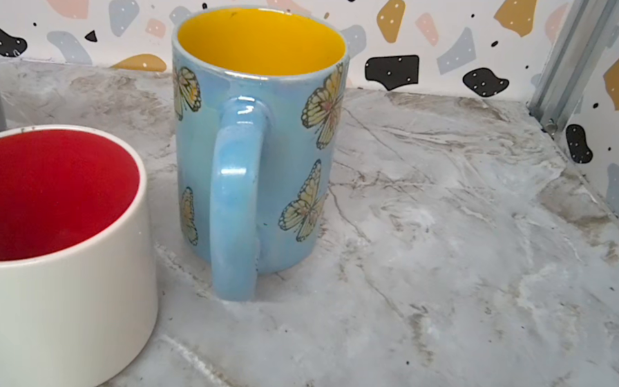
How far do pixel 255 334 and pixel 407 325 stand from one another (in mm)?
81

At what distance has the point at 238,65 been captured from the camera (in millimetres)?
264

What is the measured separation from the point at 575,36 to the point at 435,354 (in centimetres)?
36.3

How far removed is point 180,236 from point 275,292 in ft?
0.228

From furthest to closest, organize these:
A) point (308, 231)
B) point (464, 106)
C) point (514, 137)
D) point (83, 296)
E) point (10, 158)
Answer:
point (464, 106) > point (514, 137) > point (308, 231) > point (10, 158) > point (83, 296)

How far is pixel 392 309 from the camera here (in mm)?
260

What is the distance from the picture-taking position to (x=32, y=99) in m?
0.371

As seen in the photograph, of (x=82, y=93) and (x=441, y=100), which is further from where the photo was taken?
(x=441, y=100)

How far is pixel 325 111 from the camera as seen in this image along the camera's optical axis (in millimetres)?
217

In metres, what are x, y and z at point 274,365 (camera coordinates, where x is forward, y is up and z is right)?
(0.222, -0.078, -0.018)

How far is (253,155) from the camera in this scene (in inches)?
7.29

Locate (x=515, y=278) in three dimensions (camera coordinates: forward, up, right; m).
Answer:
(0.292, -0.048, 0.123)

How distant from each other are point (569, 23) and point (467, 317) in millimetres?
343

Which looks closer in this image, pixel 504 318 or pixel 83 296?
pixel 83 296

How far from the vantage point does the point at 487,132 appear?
1.393 ft

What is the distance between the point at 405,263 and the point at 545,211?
5.03 inches

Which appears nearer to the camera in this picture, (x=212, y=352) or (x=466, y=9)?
(x=212, y=352)

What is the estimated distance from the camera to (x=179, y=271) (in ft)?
0.849

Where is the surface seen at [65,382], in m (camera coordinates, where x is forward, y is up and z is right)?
(0.184, -0.074, -0.102)

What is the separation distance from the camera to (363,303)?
0.260m

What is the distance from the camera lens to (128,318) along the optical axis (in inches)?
7.47

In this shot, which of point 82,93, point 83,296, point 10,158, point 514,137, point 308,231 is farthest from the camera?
point 514,137

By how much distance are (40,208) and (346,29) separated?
344 mm
